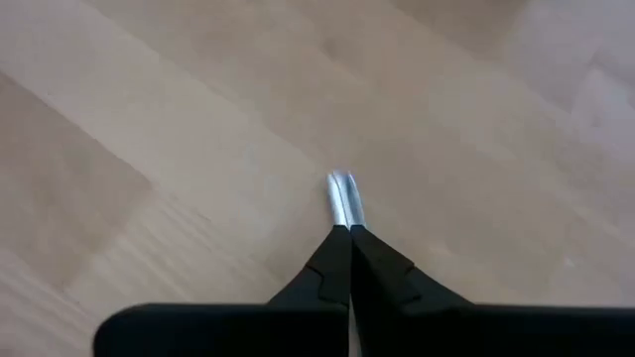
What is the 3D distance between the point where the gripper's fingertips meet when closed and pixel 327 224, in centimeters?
1.9

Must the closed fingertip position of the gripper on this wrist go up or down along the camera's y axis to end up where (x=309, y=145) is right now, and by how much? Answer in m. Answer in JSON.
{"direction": "up", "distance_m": 0.033}

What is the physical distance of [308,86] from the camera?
0.144 meters

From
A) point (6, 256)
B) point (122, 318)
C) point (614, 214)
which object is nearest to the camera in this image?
point (122, 318)

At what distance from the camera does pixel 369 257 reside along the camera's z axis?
0.255 ft

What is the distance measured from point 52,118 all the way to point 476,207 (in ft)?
0.588

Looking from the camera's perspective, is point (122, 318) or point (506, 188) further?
point (506, 188)

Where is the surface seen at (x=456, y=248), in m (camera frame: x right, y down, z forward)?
(0.055, 0.028, 0.128)

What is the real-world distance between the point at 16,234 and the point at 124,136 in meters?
0.050

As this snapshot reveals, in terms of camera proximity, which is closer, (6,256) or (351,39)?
(6,256)

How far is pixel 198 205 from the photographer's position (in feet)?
0.406

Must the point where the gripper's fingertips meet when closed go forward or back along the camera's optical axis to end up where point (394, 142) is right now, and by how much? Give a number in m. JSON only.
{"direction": "forward", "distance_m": 0.031}

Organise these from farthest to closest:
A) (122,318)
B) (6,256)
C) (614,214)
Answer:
(614,214), (6,256), (122,318)

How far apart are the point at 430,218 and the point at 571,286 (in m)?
0.063

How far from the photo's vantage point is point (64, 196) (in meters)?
0.120

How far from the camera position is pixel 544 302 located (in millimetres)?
125

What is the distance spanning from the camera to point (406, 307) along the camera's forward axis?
56mm

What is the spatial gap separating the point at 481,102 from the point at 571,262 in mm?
78

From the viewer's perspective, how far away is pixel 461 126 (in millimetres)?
146

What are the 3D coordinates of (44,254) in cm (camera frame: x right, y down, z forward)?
(-9.9, 2.7, 11.3)

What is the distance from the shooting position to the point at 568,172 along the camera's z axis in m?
0.144

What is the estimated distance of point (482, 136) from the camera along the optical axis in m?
0.145

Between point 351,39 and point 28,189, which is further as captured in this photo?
point 351,39

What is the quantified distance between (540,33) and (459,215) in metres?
0.115

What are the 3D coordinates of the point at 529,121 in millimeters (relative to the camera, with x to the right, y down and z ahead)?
(99, -28, 150)

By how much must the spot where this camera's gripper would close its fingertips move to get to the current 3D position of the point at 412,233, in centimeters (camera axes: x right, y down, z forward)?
(2.7, 0.3, 1.9)

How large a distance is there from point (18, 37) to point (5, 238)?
8.8 centimetres
